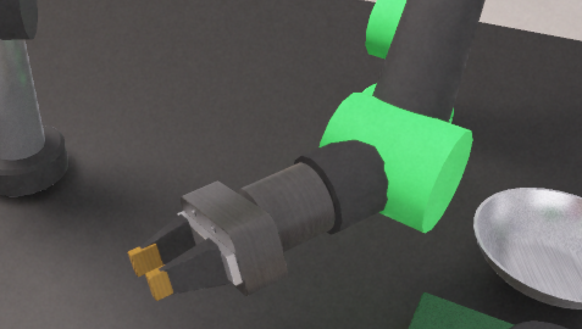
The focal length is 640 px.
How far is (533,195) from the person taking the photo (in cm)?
64.1

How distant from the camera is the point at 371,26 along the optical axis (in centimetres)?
69.5

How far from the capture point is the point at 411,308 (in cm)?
56.0

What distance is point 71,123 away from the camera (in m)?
0.75

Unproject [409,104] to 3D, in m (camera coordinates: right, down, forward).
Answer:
(0.086, -0.045, 0.492)

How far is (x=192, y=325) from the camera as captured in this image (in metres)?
0.53

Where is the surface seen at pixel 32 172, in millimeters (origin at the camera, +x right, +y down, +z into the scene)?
(-260, 8, 622)

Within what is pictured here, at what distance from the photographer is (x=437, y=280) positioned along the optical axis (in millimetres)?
589

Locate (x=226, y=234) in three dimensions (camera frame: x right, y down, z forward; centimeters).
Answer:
(-4.1, 4.4, 40.1)

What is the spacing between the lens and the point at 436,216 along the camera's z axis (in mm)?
499

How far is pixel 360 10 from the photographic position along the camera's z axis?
105.0cm

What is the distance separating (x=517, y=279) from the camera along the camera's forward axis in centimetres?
54.3
